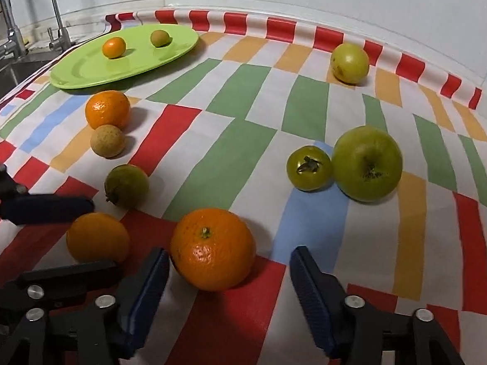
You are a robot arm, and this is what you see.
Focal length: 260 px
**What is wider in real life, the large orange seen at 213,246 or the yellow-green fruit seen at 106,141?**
The large orange

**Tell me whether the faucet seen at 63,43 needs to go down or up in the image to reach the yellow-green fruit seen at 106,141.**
Down

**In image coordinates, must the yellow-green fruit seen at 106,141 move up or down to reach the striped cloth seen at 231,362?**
Down

